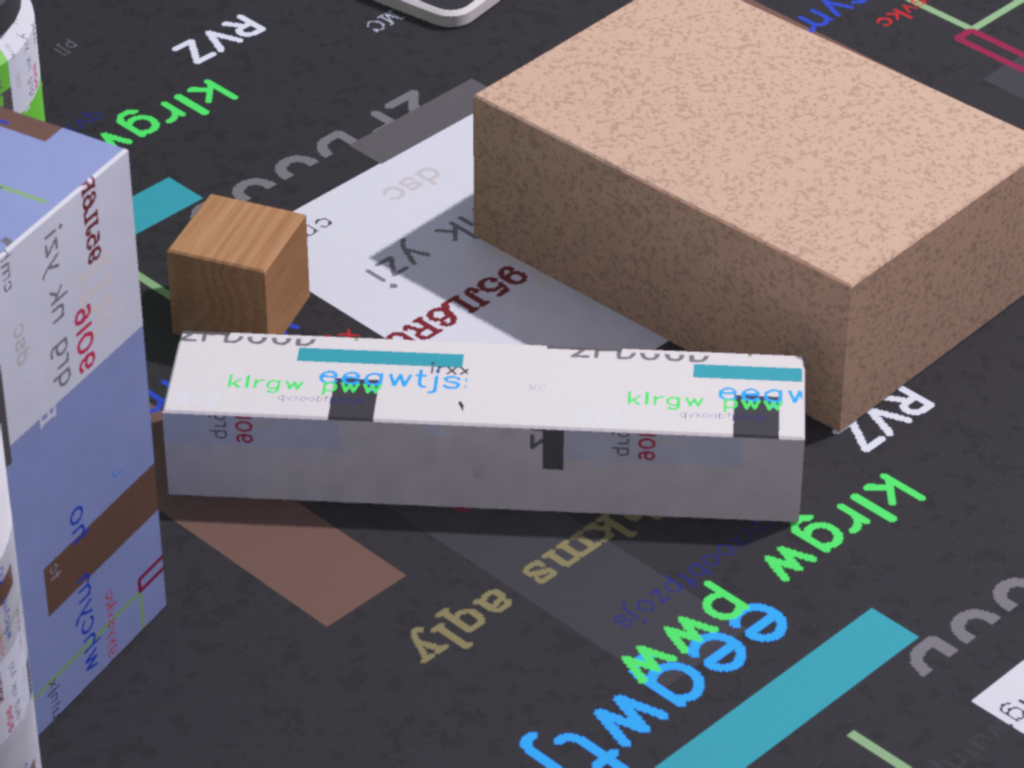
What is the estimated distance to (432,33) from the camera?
1348 millimetres

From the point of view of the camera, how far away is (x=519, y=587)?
42.73 inches

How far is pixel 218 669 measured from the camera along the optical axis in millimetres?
1055

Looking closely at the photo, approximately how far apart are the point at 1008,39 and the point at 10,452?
21.07 inches

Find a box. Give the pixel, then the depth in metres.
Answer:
(486, 426), 1.094 metres

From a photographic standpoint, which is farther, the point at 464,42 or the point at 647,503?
the point at 464,42

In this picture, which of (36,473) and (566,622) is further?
(566,622)

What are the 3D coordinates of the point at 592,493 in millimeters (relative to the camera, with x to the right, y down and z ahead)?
(26, 36, 1108)

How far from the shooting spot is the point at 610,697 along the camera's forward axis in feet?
3.428

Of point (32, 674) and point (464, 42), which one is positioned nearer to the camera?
point (32, 674)

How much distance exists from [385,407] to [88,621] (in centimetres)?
12.8

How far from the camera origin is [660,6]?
4.088ft

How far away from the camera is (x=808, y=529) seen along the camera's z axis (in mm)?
1108

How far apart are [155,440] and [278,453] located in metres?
0.058

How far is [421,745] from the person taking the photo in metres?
1.028

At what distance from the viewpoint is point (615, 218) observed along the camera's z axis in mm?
1177

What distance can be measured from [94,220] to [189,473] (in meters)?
0.168

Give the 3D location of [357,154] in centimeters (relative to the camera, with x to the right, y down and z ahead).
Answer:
(-5.9, -8.7, 128.0)
